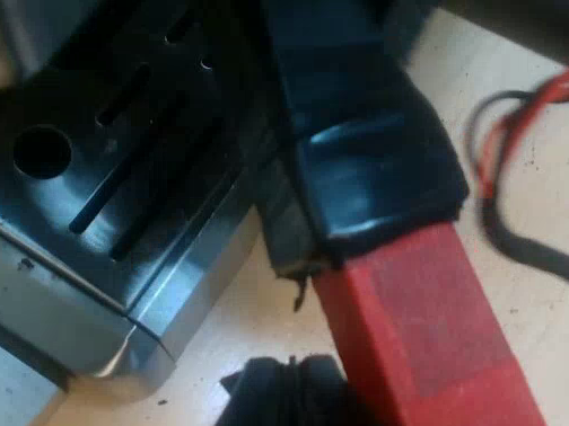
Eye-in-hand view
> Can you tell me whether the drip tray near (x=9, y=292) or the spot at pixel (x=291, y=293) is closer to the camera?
I'd say the drip tray near (x=9, y=292).
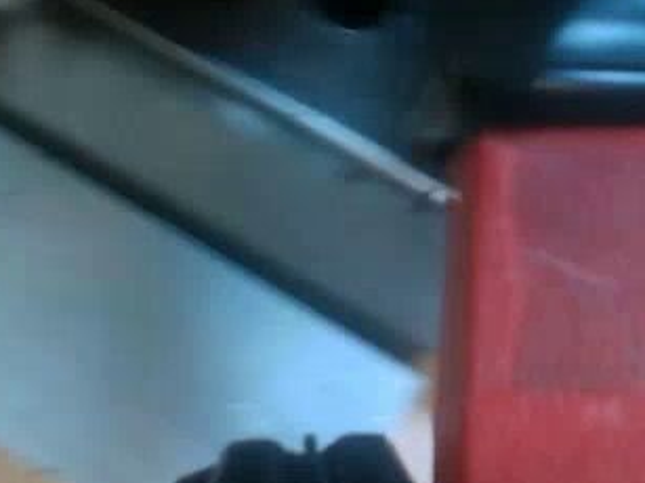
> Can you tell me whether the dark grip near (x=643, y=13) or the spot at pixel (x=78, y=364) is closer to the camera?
I'd say the dark grip near (x=643, y=13).
